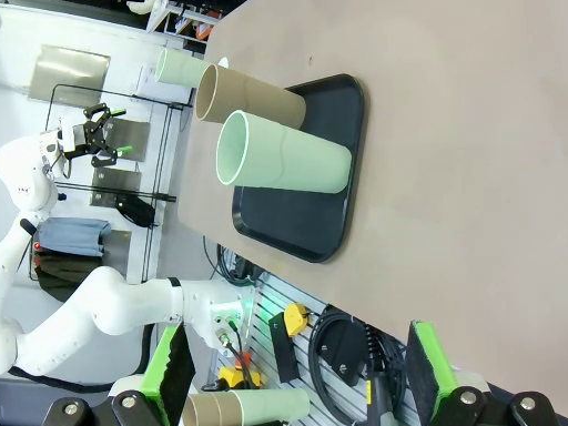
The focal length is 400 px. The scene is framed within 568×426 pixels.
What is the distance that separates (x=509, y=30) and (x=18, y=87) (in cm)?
431.3

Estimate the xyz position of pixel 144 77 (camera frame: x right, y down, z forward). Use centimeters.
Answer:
(-146.7, -143.1, 390.6)

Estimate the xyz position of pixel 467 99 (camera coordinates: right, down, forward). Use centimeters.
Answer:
(18.7, -11.7, 37.2)

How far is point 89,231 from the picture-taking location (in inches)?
150.00

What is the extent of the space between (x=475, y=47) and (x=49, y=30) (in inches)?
170.50

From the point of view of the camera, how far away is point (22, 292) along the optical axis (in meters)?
3.589

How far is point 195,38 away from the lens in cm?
326.0

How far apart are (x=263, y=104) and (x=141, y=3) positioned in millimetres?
3524

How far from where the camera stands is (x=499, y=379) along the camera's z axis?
0.302 metres

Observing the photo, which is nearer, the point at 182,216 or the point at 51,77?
the point at 182,216

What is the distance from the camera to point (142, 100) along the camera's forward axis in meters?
3.958

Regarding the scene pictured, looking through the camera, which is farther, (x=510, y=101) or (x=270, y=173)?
(x=270, y=173)

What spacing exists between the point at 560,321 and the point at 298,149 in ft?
1.078

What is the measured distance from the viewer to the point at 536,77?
30.3 cm

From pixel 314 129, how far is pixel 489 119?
0.293 m

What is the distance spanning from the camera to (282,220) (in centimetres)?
64.7

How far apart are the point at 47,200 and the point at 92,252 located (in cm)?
325.4

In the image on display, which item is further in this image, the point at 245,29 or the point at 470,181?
the point at 245,29

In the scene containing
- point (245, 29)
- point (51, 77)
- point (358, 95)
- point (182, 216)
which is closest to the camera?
point (358, 95)

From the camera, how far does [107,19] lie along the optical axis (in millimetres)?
3632

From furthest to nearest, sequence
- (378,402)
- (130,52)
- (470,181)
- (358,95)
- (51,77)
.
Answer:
(130,52), (51,77), (378,402), (358,95), (470,181)

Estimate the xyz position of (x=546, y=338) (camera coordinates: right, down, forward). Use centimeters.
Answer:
(21.8, 10.4, 27.3)

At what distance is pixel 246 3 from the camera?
0.908 m
